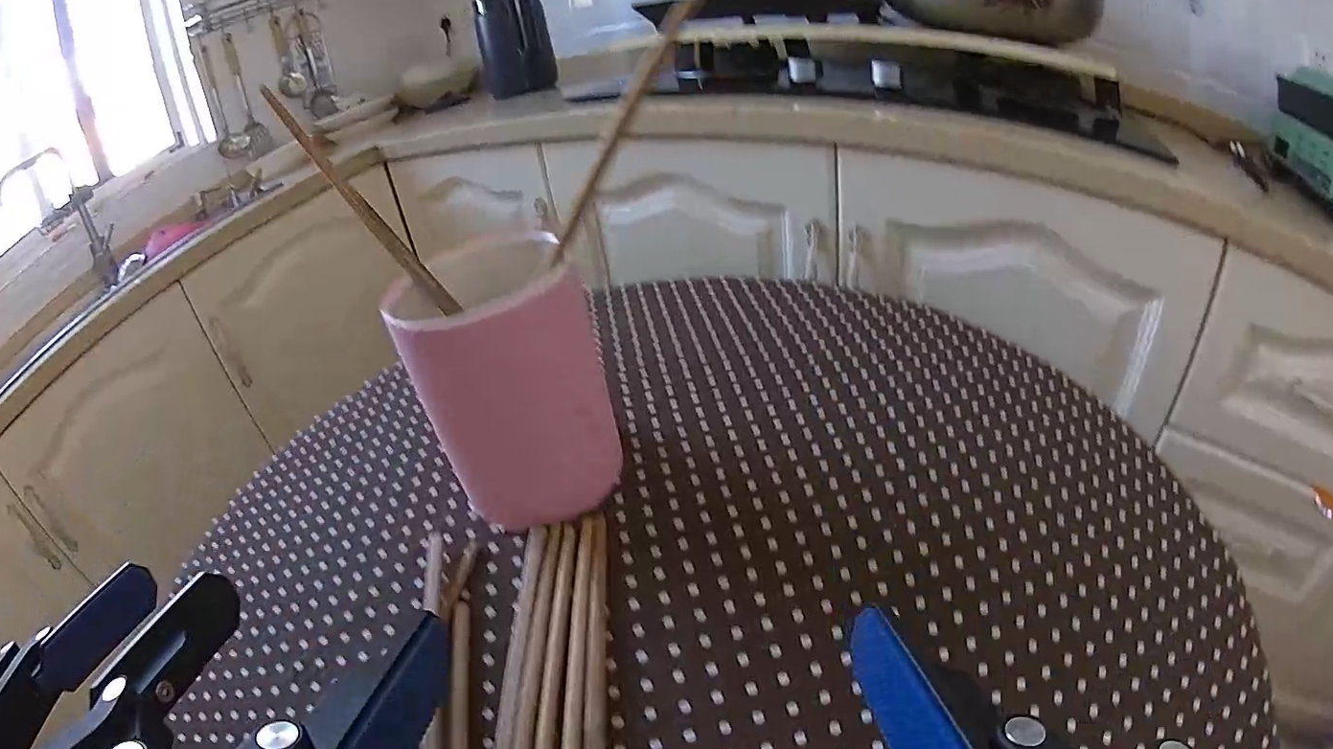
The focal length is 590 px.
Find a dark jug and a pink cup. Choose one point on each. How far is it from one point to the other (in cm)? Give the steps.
Dark jug: at (512, 22), depth ≈ 87.3 cm
Pink cup: at (506, 376), depth ≈ 21.4 cm
Offset in the image plane ≈ 81.0 cm
Depth offset = 87.3 − 21.4 = 65.9 cm
Straight-line distance = √(offset in the image plane² + depth offset²) = √(81.0² + 65.9²) = 104.4 cm
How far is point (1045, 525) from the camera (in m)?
0.220
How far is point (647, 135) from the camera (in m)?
0.619
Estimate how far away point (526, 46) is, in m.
0.913
